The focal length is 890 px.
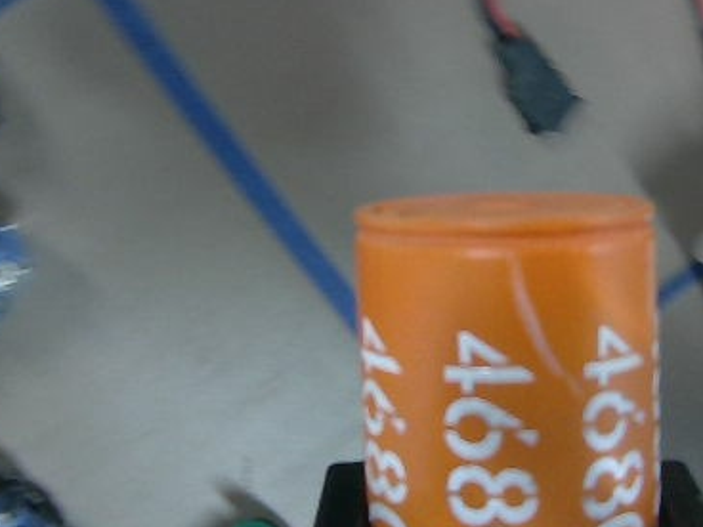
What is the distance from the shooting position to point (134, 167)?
312 mm

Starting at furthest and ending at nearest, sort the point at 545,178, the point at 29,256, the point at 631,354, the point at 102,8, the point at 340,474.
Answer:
the point at 545,178 > the point at 29,256 > the point at 102,8 > the point at 340,474 > the point at 631,354

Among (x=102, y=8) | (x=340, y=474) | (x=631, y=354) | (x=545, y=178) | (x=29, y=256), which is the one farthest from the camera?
(x=545, y=178)

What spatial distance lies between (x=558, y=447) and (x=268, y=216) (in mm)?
220

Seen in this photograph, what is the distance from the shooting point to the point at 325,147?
321 millimetres

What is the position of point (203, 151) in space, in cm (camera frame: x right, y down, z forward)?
(-5.2, -3.9, 31.4)

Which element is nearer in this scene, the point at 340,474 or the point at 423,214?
the point at 423,214

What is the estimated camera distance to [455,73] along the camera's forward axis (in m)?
0.321

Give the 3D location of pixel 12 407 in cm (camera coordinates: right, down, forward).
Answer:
(-11.9, 5.0, 33.1)

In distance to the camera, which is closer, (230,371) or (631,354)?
(631,354)

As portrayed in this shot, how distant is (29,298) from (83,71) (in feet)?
0.267

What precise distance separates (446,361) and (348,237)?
0.217 metres

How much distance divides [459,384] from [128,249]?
0.224 meters

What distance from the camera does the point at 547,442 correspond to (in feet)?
0.380

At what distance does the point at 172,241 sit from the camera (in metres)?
0.322

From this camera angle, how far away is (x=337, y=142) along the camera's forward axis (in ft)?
1.053

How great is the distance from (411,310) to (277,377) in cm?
23.0

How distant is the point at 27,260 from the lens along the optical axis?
0.316m

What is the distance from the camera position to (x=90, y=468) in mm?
342

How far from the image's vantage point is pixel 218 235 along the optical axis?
0.324 metres

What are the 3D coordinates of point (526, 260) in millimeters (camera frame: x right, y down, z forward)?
(22, 0, 112)

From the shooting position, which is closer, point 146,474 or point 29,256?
point 29,256

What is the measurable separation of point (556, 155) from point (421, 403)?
9.26 inches
